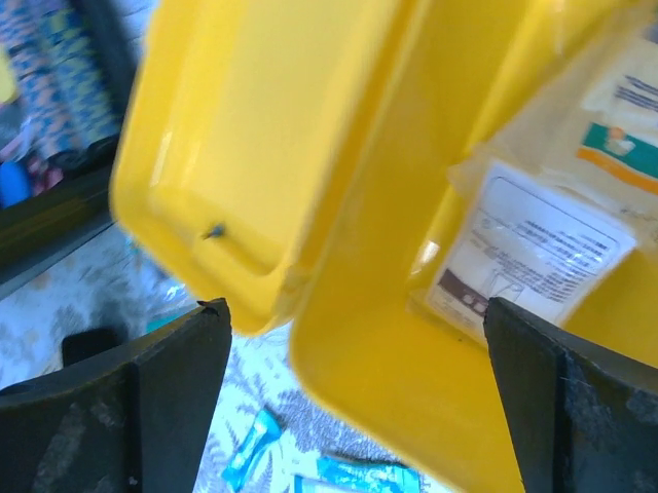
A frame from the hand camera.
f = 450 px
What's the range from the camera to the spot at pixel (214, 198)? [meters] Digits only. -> 0.25
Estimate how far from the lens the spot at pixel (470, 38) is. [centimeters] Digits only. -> 19
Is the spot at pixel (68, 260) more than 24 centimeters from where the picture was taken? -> Yes.
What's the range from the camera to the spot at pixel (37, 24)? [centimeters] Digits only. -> 35
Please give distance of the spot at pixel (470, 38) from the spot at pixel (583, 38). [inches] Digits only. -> 3
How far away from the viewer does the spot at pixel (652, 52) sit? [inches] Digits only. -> 7
